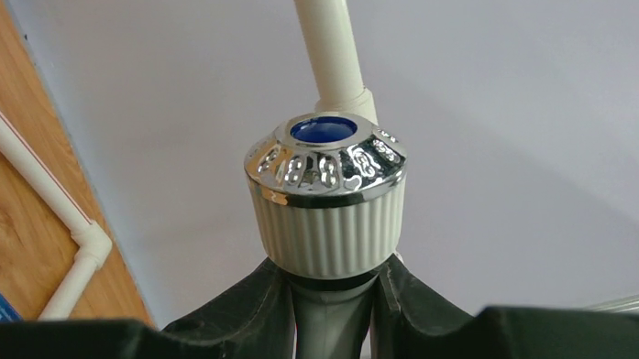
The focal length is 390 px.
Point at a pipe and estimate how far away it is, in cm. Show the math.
Position in the image: (322, 6)
Edge pixels: (310, 61), (356, 51)
Size in pixels = √((356 - 310)² + (61 - 51)²) = 47 px
Actual size ≈ 2.6 cm
Depth = focal length × actual size / size in pixels = 390 × 2.6 / 47 = 21.6 cm
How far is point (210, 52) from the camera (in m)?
0.539
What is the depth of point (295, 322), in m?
0.115
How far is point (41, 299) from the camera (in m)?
0.440
